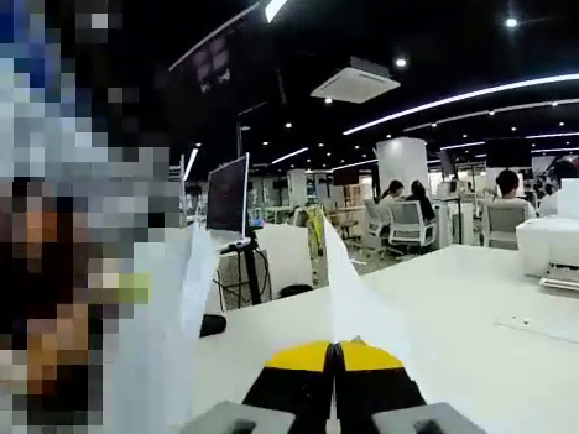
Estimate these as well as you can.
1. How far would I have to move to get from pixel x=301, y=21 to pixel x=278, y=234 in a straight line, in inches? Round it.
It's about 86 in.
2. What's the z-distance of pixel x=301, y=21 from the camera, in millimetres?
Close to 2165 mm.
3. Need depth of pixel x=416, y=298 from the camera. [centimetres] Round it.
Depth: 54 cm.
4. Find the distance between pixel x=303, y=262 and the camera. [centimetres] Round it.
Maybe 215 cm.
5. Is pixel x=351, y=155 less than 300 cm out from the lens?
No
